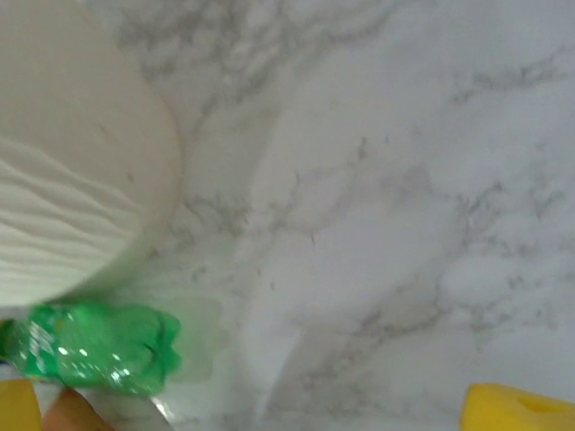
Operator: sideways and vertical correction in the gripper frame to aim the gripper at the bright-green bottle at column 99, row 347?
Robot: 10.0 cm left / 12.1 cm down.
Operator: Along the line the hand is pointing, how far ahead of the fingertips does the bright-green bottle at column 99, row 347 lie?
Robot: 16.7 cm.
